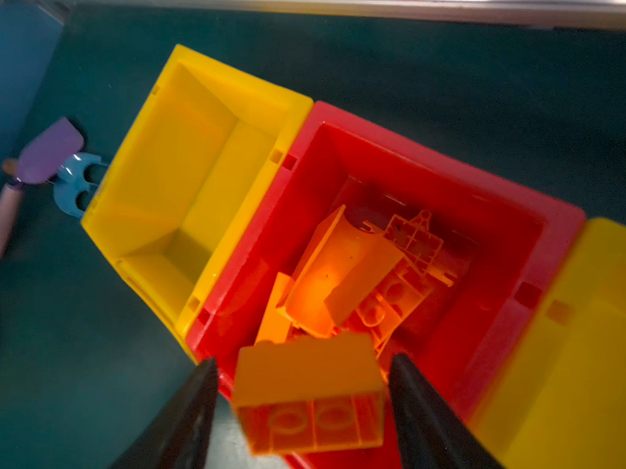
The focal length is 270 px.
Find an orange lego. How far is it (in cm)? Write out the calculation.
Position in the image: (330, 395)
Edges: (231, 401), (384, 387)
Apparent size = √((384 - 231)² + (401 - 387)²) = 154 px
Physical size ≈ 4.8 cm
Depth = focal length · physical size / apparent size = 270 · 4.8 / 154 = 8.4 cm
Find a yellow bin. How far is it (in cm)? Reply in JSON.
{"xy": [211, 136], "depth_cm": 25.3}
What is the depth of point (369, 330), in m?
0.151
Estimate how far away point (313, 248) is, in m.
0.170
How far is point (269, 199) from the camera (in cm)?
15.2
